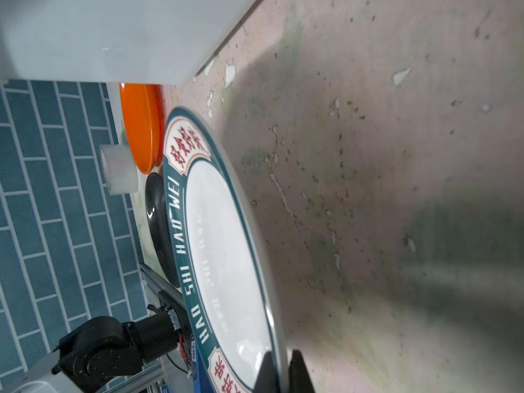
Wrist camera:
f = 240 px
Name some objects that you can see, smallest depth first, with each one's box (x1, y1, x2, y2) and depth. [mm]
1. orange plate: [120, 83, 165, 174], 342 mm
2. black bowl: [145, 173, 179, 288], 349 mm
3. white cup: [100, 144, 138, 195], 457 mm

